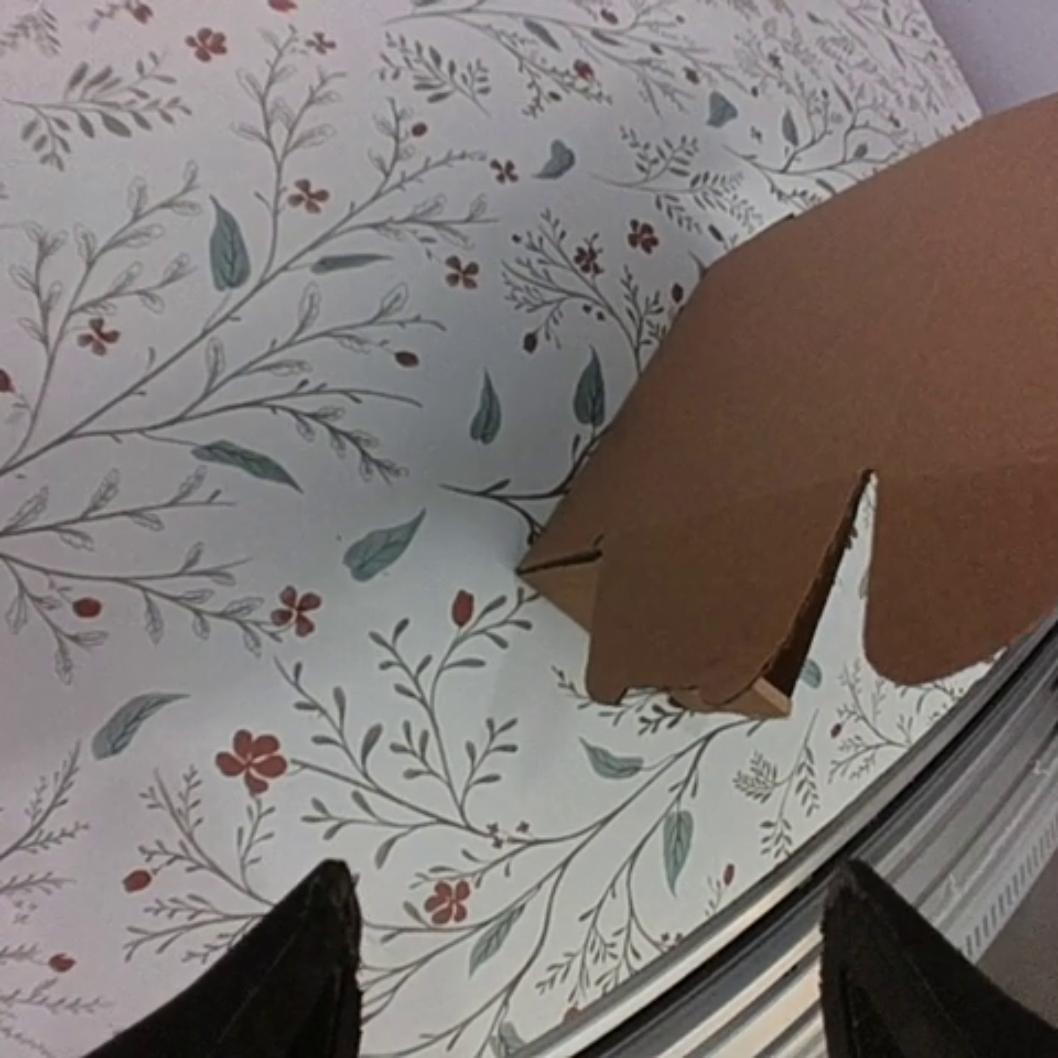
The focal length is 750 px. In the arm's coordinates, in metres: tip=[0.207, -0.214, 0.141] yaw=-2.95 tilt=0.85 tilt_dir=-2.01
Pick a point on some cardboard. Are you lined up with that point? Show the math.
Cardboard: pixel (922, 331)
Where the gripper would land, going straight down: (333, 777)
Gap right in the picture ≈ 0.085 m
Gap up in the picture ≈ 0.108 m
Picture right, in the arm's axes = (cos(yaw), sin(yaw)) = (cos(-2.95), sin(-2.95)) = (-0.982, -0.190)
Picture up, in the arm's axes = (-sin(yaw), cos(yaw)) = (0.190, -0.982)
Move = gap right × picture right + gap up × picture up = 0.085 × (-0.982, -0.190) + 0.108 × (0.190, -0.982) = (-0.063, -0.122) m
New position = tip + move = (0.207, -0.214) + (-0.063, -0.122) = (0.144, -0.336) m
Length of the move = √((-0.063)² + (-0.122)²) = 0.137 m
Lined up (within 0.02 m)? 0.137 ≥ 0.02, so no
